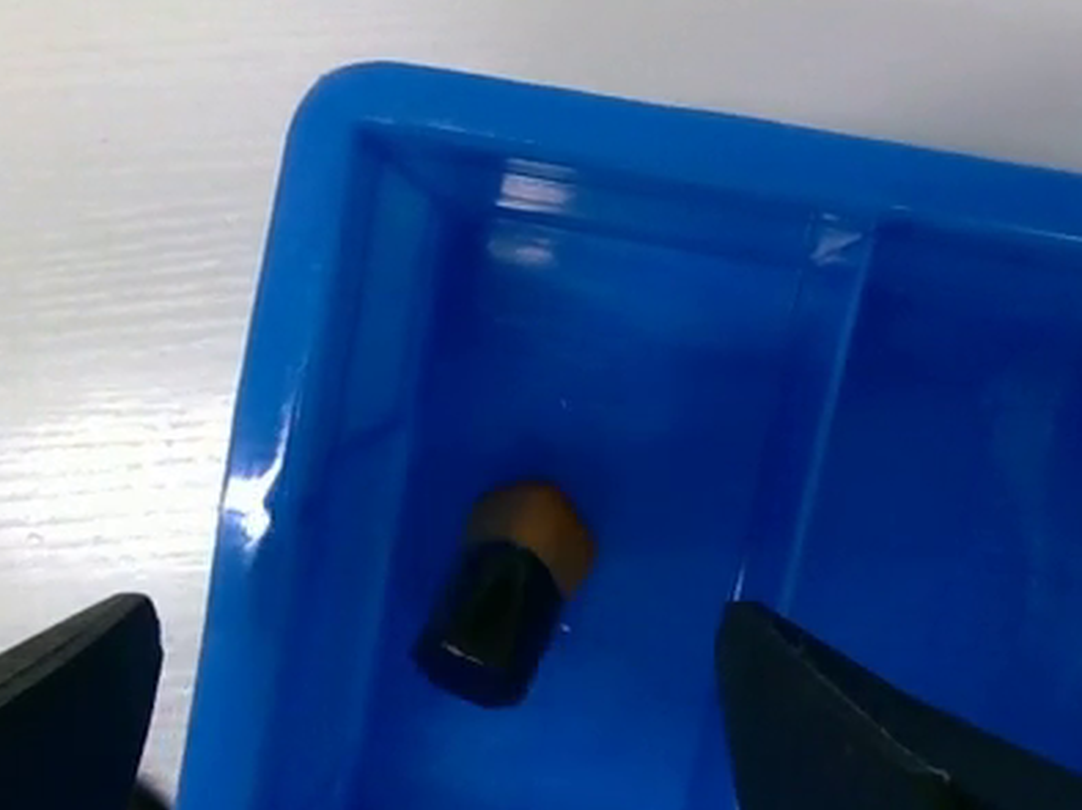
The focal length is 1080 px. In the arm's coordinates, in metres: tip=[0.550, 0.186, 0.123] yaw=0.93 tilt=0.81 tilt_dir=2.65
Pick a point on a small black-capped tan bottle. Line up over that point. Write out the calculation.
Small black-capped tan bottle: at (501, 597)
Spot straight below the gripper: (494, 562)
Offset right in the picture ~ 0.002 m
Offset up in the picture ~ -0.006 m
Picture right, in the arm's axes = (cos(yaw), sin(yaw)) = (cos(0.93), sin(0.93)) = (0.598, 0.802)
Picture up, in the arm's axes = (-sin(yaw), cos(yaw)) = (-0.802, 0.598)
Move = offset right * picture right + offset up * picture up = 0.002 * (0.598, 0.802) + (-0.006) * (-0.802, 0.598) = (0.006, -0.002) m
New position = tip + move = (0.550, 0.186) + (0.006, -0.002) = (0.556, 0.184) m
Distance to move = sqrt(0.006**2 + (-0.002)**2) = 0.006 m
Lined up to begin with (within 0.02 m)? 0.006 < 0.02, so yes
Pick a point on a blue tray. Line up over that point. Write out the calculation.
Blue tray: at (273, 465)
Spot straight below the gripper: (494, 562)
Offset right in the picture ~ -0.029 m
Offset up in the picture ~ 0.021 m
Picture right, in the arm's axes = (cos(yaw), sin(yaw)) = (cos(0.93), sin(0.93)) = (0.598, 0.802)
Picture up, in the arm's axes = (-sin(yaw), cos(yaw)) = (-0.802, 0.598)
Move = offset right * picture right + offset up * picture up = -0.029 * (0.598, 0.802) + 0.021 * (-0.802, 0.598) = (-0.034, -0.011) m
New position = tip + move = (0.550, 0.186) + (-0.034, -0.011) = (0.516, 0.175) m
Distance to move = sqrt((-0.034)**2 + (-0.011)**2) = 0.036 m
Lined up to begin with (within 0.02 m)? 0.036 >= 0.02, so no
